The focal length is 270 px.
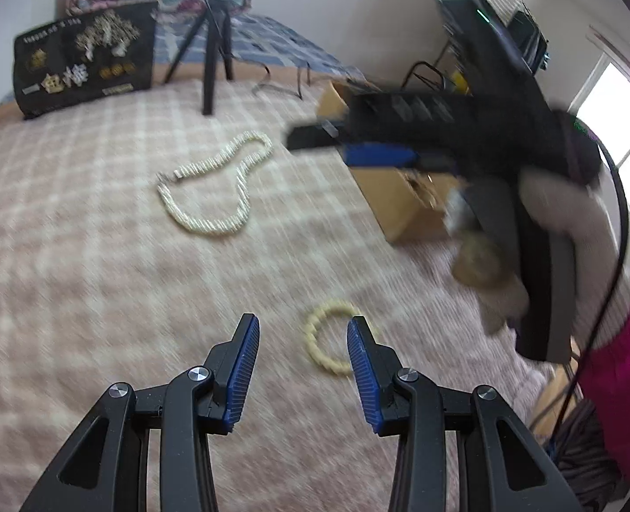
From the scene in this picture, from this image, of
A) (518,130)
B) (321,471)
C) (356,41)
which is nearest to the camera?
(518,130)

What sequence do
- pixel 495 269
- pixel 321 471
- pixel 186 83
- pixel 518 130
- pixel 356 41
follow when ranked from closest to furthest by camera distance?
pixel 518 130, pixel 495 269, pixel 321 471, pixel 186 83, pixel 356 41

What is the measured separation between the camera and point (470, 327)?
10.21 inches

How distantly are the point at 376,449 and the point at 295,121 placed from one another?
398mm

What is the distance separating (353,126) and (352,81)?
58.4cm

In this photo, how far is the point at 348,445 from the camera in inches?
6.22

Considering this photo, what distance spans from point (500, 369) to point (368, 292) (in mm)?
197

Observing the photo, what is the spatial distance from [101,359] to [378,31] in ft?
7.105

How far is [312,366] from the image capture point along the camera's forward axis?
18.3 cm

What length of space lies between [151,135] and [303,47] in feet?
2.647

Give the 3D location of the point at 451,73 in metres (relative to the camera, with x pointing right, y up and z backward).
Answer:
(1.154, 1.494, -1.672)

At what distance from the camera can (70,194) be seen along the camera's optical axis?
17.4 cm

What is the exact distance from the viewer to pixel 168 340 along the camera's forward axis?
6.14 inches

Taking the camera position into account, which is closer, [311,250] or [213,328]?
[213,328]

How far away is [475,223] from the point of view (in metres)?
0.128

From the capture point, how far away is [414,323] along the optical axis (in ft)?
0.772

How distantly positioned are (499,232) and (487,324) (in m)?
0.058

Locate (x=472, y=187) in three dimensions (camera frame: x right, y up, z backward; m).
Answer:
(0.085, 0.036, -0.125)

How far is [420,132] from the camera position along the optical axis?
96mm

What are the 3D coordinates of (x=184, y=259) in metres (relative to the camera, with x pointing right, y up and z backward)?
(-0.099, -0.002, -0.191)

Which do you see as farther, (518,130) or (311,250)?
(311,250)

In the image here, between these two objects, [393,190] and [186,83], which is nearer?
[393,190]

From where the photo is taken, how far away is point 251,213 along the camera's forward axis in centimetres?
23.9
